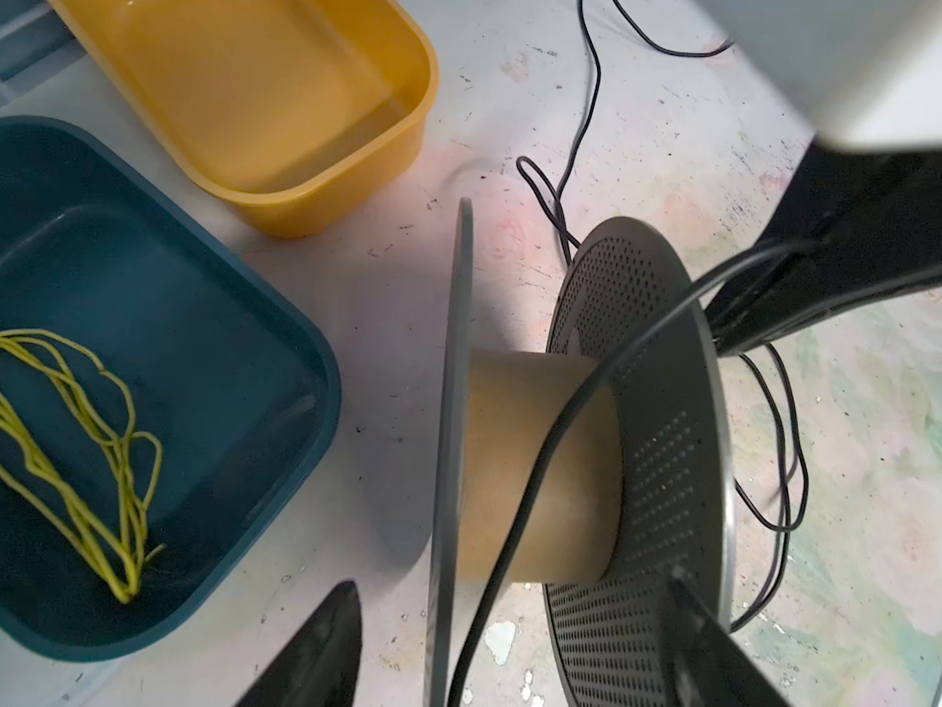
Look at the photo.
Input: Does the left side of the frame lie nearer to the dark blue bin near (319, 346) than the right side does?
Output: Yes.
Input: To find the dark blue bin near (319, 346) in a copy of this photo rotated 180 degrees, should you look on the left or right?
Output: Right.
